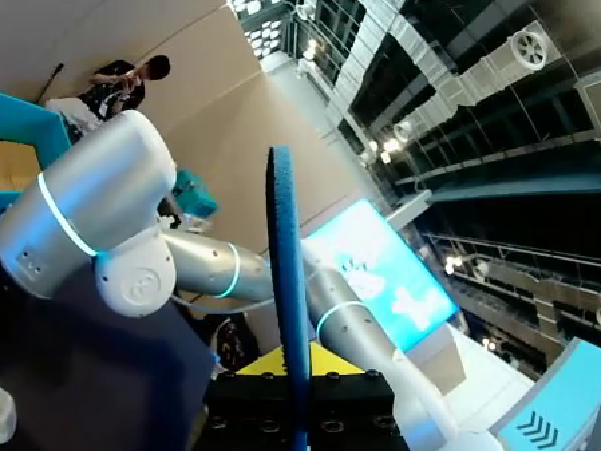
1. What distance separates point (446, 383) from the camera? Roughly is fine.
221cm
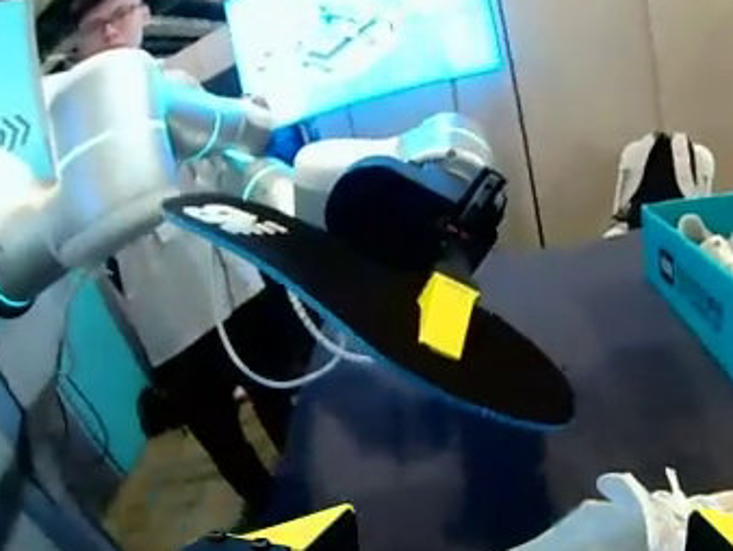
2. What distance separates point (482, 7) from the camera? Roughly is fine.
158cm
